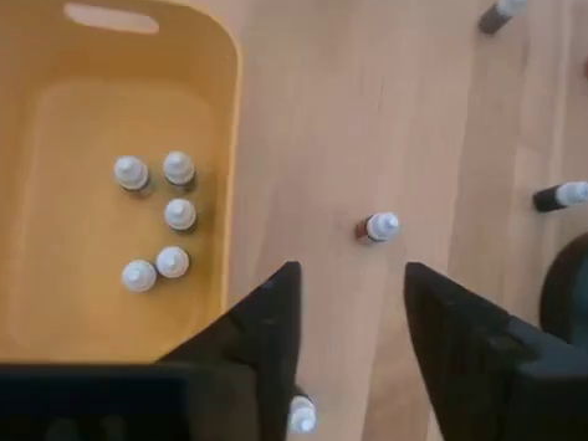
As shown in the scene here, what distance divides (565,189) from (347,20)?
0.215 meters

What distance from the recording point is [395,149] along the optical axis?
305 mm

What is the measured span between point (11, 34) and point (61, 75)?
0.040m

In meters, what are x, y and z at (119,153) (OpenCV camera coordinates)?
(-0.114, -0.044, 0.266)

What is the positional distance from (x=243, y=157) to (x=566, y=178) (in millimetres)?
272

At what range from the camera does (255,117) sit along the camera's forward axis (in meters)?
0.293

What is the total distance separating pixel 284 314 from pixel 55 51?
9.52 inches

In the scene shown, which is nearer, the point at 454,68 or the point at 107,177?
the point at 107,177

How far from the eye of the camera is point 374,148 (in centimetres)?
30.2

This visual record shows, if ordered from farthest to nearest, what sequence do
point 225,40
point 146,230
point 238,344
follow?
point 146,230 → point 225,40 → point 238,344

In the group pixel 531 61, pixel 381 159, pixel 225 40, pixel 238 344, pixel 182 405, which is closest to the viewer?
pixel 182 405

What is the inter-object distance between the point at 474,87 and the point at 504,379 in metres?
0.323

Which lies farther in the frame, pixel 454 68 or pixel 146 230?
pixel 454 68

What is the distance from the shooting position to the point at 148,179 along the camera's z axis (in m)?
0.249

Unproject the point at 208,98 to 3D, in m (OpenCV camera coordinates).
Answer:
(-0.059, -0.085, 0.281)

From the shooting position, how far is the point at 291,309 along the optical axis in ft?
0.312

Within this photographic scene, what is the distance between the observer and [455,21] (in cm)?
33.9

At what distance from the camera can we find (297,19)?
0.311m

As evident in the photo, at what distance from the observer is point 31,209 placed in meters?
0.251

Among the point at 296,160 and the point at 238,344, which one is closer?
the point at 238,344

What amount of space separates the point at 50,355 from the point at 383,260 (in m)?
0.218

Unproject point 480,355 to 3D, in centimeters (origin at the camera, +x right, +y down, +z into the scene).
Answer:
(3.2, 2.3, 6.7)

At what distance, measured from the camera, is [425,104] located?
317 millimetres
